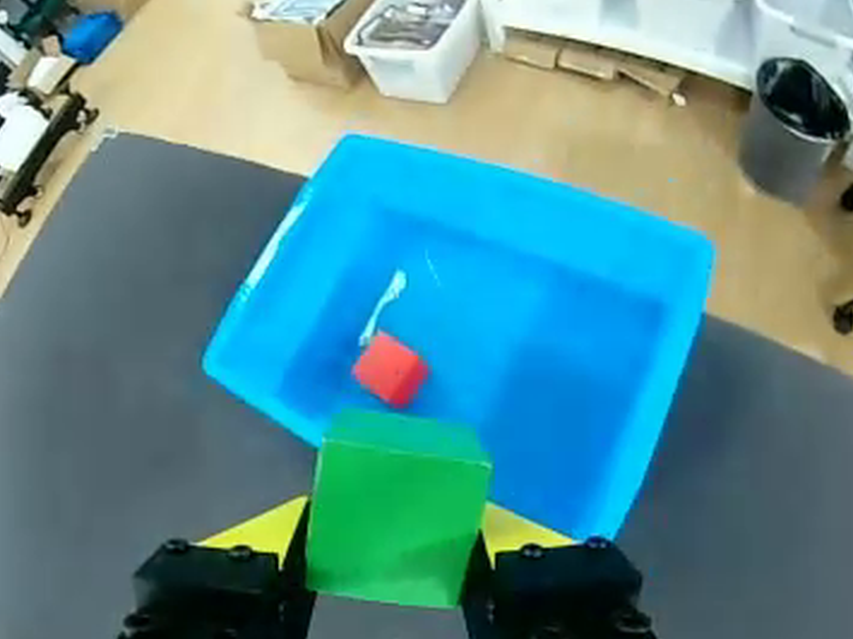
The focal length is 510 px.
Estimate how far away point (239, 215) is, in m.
0.392
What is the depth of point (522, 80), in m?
1.332
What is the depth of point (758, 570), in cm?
20.4
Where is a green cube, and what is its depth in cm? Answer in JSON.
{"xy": [402, 476], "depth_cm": 9.5}
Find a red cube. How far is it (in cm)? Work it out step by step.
Pixel: (385, 373)
Endpoints: (364, 351), (419, 392)
Span in the image = sqrt((419 - 364)^2 + (392 - 351)^2) = 69 px
Physical span ≈ 3.8 cm
Distance from the camera = focal length * physical span / span in the image = 510 * 3.8 / 69 = 28.1 cm
